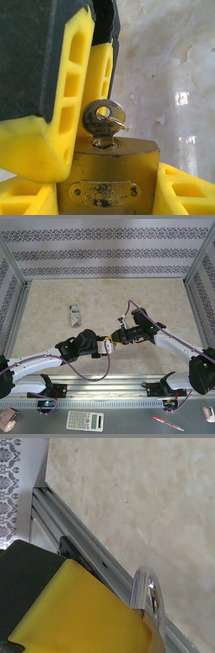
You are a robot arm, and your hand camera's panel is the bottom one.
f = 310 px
Q: How far away does point (109, 480) sit from the point where this was shot?
1: 41 centimeters
2: 20 centimeters
A: 1
Q: Are the camera and point (19, 528) less than 200 centimeters apart?
1: Yes
2: No
A: 1
Q: distance point (19, 528) and point (76, 636)
1: 70 centimeters
2: 7 centimeters
3: 33 centimeters
4: 15 centimeters
A: 1
Q: Of point (66, 565) and point (83, 499), which one is farther from the camera?
1: point (83, 499)
2: point (66, 565)
A: 1
Q: Tell me the distance between the camera and point (76, 636).
1: 5 centimeters
2: 8 centimeters
A: 2
